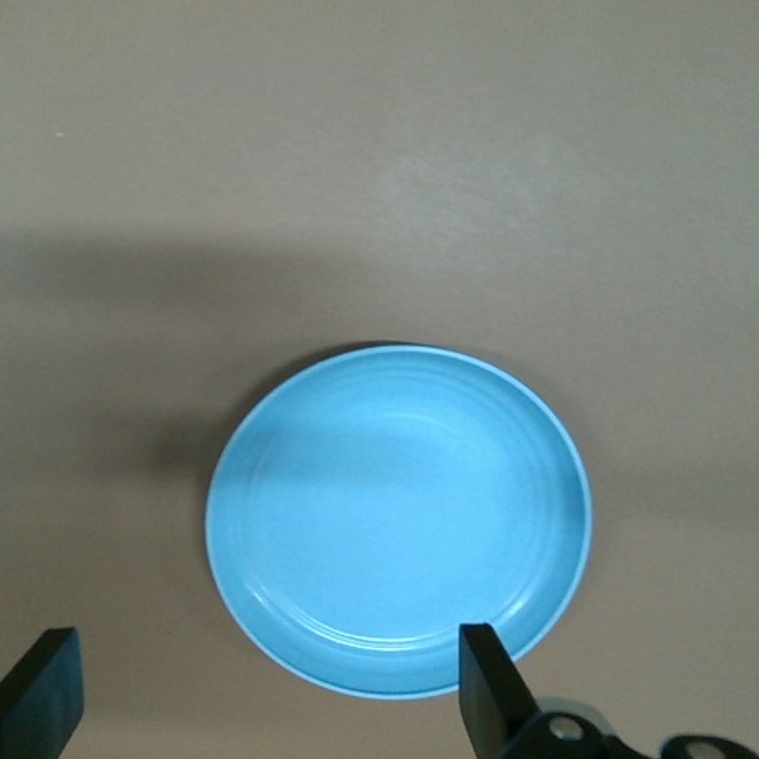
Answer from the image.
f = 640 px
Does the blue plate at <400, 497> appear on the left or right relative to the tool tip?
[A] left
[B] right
B
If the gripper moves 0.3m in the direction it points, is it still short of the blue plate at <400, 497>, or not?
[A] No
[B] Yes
A
